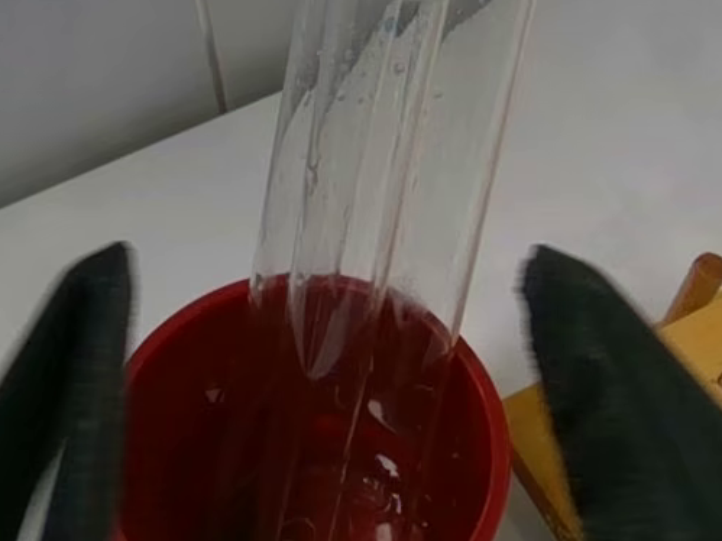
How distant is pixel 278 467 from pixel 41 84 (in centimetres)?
17.3

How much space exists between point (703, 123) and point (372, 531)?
0.20 metres

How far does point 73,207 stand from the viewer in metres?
0.33

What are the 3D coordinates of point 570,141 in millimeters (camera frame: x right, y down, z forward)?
(73, -45, 343)

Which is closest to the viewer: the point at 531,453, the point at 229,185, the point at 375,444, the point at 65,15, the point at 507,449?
the point at 507,449

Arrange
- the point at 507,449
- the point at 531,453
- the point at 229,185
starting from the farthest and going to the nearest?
the point at 229,185 → the point at 531,453 → the point at 507,449

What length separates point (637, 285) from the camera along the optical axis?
1.011ft

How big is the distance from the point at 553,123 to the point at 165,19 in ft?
0.47

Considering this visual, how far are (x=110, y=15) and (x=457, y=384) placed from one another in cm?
18.9

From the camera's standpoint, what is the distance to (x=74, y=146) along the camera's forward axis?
341 mm

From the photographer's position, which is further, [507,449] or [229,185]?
[229,185]

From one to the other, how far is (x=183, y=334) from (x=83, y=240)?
0.459 feet

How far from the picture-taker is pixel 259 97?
0.37 metres

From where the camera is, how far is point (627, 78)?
0.36m

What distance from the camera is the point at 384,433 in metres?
0.21

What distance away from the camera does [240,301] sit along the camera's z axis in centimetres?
20.5

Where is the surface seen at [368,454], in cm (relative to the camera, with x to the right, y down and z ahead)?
(0.1, 4.3, 21.7)

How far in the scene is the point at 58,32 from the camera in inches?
11.96

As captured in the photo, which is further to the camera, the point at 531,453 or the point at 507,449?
the point at 531,453

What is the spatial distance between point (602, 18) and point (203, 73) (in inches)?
6.14

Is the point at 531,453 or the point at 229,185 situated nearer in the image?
the point at 531,453

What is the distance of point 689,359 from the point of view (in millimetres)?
194

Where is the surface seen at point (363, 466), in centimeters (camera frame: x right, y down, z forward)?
(0.0, 4.6, 21.9)
